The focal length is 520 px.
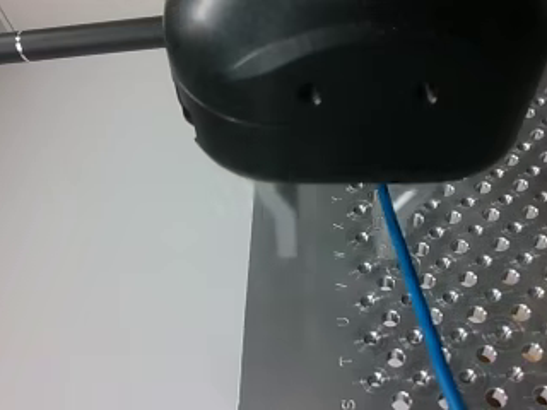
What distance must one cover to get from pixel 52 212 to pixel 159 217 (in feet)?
0.255

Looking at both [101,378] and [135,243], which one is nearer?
[101,378]

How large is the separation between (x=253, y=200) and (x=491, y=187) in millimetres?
137

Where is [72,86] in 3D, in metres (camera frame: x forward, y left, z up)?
(0.464, 0.173, 0.102)

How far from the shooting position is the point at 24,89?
0.467 m

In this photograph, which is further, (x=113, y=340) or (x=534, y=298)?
(x=113, y=340)

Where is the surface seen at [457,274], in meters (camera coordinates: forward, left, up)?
(0.256, -0.092, -0.035)

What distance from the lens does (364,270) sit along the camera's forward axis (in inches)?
10.57

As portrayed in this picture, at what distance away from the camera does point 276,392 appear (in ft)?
0.762

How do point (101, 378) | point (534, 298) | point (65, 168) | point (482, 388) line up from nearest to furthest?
point (482, 388) < point (534, 298) < point (101, 378) < point (65, 168)

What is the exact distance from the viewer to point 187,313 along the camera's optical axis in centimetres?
28.0

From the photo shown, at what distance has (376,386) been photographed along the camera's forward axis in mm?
226

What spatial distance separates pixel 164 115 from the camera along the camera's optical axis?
1.391 feet

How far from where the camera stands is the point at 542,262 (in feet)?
0.830

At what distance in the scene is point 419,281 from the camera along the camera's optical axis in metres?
0.257

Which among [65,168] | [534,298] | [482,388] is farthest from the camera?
[65,168]

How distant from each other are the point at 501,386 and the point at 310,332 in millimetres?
88

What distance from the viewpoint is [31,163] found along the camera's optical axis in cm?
39.7

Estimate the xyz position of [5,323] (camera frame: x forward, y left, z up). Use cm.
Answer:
(29.8, 14.9, -6.7)

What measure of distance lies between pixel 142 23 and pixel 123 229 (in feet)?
0.899

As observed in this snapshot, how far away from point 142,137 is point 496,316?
0.282m

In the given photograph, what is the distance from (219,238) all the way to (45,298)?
10.4 centimetres

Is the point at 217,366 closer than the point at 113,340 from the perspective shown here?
Yes
